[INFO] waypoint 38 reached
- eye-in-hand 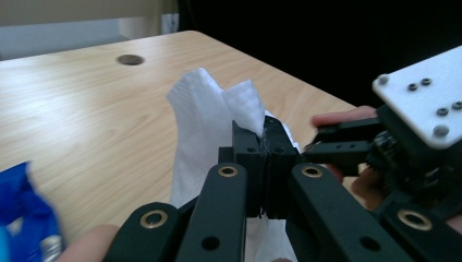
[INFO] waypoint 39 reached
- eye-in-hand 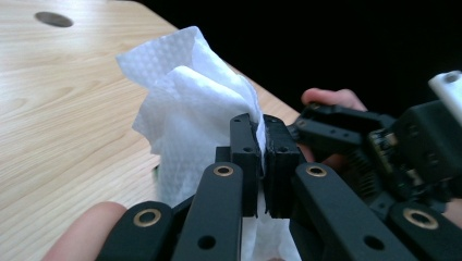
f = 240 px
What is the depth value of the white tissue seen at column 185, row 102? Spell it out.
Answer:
thirteen centimetres
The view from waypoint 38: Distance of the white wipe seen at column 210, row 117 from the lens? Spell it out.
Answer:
thirteen centimetres
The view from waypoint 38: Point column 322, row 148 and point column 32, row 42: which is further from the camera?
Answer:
point column 32, row 42
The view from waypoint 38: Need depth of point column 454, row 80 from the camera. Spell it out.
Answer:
twelve centimetres
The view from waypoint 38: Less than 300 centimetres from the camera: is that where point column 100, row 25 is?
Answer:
yep
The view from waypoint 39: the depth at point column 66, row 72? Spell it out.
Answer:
thirty centimetres
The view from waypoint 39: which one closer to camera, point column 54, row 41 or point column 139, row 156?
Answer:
point column 139, row 156
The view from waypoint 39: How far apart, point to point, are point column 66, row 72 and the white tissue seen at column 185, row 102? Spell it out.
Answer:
twenty-six centimetres
